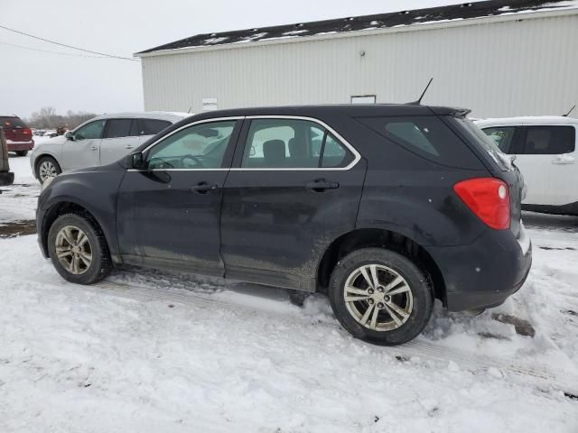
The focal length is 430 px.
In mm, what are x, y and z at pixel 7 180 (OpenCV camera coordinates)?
(-4215, -534, 6457)

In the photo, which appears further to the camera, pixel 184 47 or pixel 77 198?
pixel 184 47

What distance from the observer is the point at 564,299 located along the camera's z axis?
3.85m

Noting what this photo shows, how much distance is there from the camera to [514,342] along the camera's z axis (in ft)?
10.2

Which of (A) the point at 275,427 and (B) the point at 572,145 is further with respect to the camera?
(B) the point at 572,145

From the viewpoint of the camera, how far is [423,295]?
2.87 m

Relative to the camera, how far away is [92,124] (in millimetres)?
9469

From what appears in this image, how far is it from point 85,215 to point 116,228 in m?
0.45

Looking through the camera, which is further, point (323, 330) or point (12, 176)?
point (12, 176)

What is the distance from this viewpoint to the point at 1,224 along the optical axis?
6688 mm

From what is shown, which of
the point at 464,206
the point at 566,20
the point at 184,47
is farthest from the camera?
the point at 184,47

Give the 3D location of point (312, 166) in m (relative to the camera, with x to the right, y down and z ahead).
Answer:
(0.18, -0.37, 3.15)

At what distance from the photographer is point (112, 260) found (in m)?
4.05

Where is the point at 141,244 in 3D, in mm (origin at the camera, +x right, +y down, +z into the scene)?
(-1305, 251, 3809)

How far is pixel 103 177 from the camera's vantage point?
156 inches

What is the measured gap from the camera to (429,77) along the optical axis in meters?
14.9

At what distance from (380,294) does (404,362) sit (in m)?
0.46

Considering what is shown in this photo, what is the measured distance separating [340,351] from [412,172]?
131 cm

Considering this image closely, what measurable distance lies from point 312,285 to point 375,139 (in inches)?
45.5

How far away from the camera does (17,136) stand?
17625 mm

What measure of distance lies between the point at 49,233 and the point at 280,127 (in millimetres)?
2564

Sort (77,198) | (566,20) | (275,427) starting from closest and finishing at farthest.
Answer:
(275,427) → (77,198) → (566,20)

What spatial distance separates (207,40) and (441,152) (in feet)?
65.9
